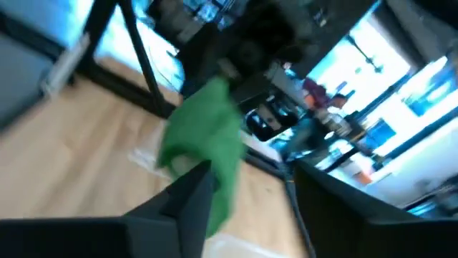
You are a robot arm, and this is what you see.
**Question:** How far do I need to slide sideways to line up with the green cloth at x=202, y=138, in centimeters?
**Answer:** 2.8 left

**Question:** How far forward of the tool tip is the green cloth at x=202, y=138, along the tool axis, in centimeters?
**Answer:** 2.8

